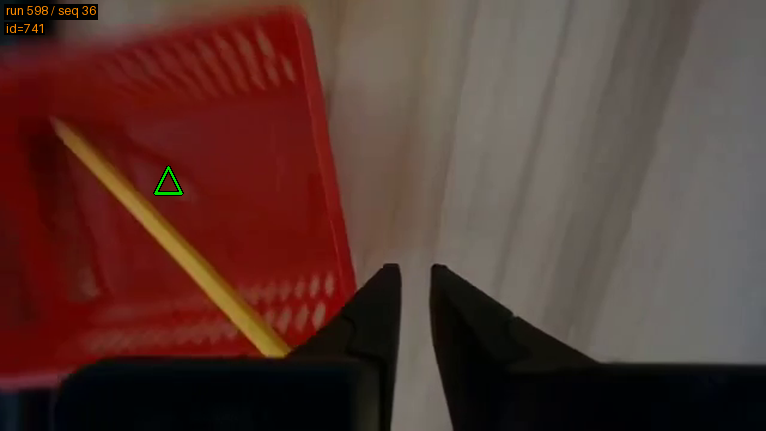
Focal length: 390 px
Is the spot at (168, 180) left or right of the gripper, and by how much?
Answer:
10.9 centimeters to the left
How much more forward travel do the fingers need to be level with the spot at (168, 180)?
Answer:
About 7.4 centimeters
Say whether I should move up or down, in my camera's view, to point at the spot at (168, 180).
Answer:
Up
